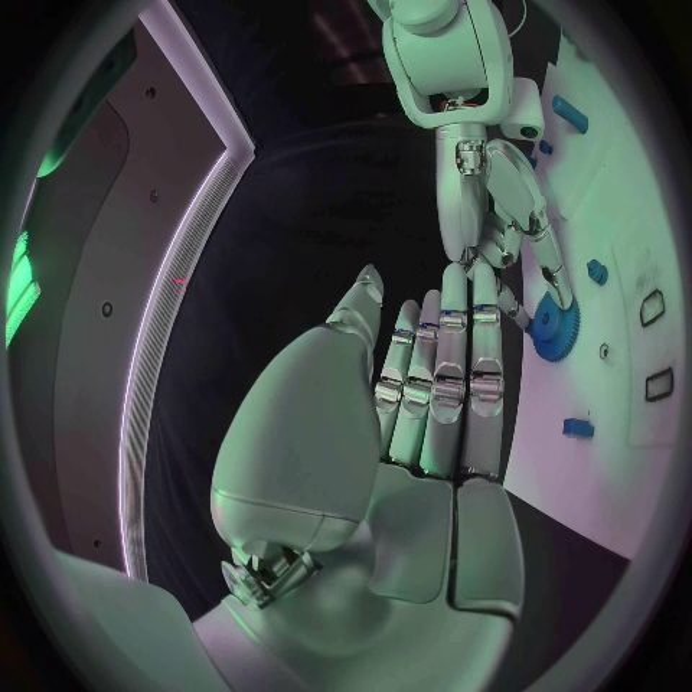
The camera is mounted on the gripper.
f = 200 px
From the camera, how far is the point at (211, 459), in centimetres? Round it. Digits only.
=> 60
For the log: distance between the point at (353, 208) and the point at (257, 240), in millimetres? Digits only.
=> 476
